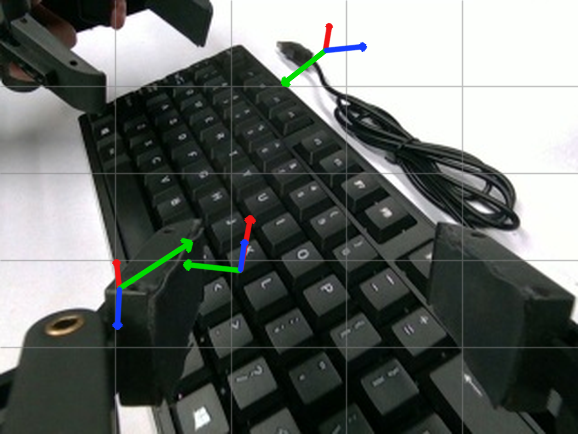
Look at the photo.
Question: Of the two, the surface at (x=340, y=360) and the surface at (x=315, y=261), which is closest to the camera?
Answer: The surface at (x=340, y=360)

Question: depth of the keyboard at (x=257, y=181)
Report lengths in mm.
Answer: 190 mm

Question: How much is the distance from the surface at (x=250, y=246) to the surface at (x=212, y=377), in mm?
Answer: 54 mm

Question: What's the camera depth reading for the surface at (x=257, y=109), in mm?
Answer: 236 mm

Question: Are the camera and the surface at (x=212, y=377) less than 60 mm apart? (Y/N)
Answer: N

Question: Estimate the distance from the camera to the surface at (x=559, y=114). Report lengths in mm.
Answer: 218 mm

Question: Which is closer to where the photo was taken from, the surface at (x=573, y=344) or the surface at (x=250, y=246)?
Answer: The surface at (x=573, y=344)

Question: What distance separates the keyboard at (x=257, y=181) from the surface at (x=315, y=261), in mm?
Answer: 54 mm

